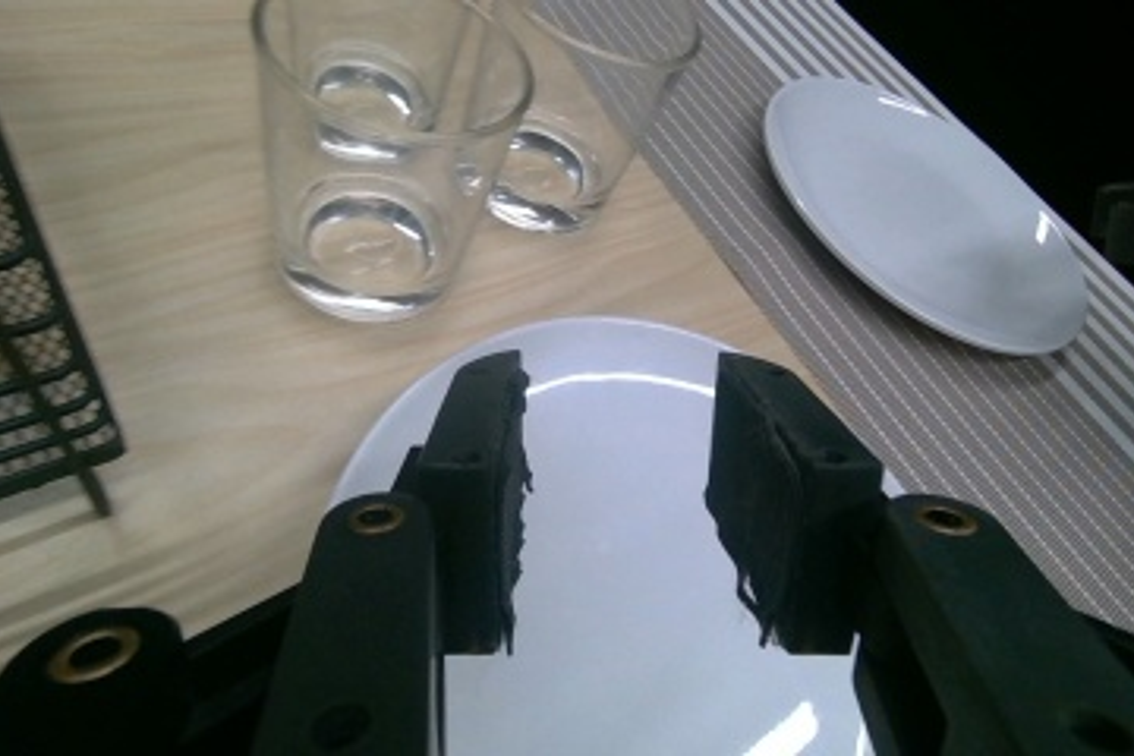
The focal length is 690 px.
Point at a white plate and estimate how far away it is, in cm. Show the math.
Location: (915, 203)
Edge pixels: (786, 89), (1067, 341)
Size in pixels = sqrt((1067 - 786)^2 + (341 - 89)^2) = 377 px
Physical size ≈ 19.9 cm
Distance = focal length * physical size / size in pixels = 690 * 19.9 / 377 = 36.4 cm
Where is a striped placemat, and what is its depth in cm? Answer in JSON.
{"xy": [1075, 439], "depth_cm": 32.7}
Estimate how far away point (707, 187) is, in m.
0.340
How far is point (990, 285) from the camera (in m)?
0.366
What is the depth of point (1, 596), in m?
0.158
